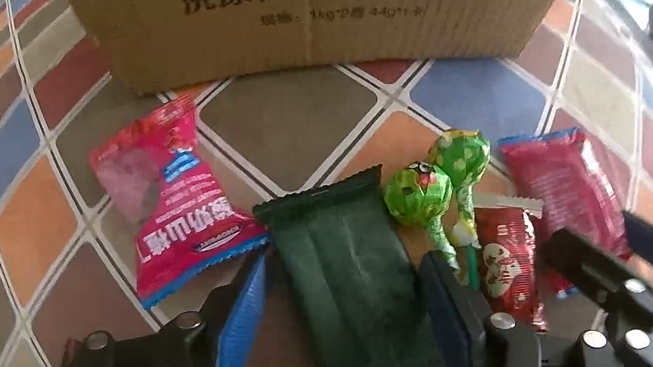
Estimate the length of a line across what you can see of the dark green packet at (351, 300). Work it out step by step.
Actual size ≈ 4.1 cm
Opposite edges: (304, 317), (417, 277)
Size in pixels = √((417 − 304)² + (317 − 277)²) = 120 px
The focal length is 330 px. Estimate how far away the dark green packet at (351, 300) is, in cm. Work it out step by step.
Distance from the camera = focal length × actual size / size in pixels = 330 × 4.1 / 120 = 11.3 cm
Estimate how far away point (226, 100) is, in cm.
15.4
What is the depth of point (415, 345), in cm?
10.0
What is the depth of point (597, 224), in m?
0.117
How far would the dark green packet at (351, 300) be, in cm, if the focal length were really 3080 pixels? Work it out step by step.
Distance from the camera = focal length × actual size / size in pixels = 3080 × 4.1 / 120 = 105.2 cm
